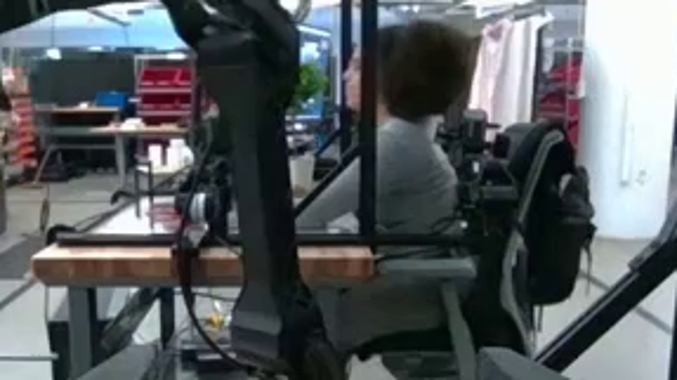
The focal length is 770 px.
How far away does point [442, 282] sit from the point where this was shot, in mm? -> 1455 mm.
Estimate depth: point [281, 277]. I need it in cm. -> 62.2 cm.
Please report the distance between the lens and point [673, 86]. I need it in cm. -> 418.1 cm.
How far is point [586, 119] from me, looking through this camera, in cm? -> 442.5 cm.
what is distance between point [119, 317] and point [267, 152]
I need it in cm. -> 146.3 cm.
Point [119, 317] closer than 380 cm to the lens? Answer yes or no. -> Yes.
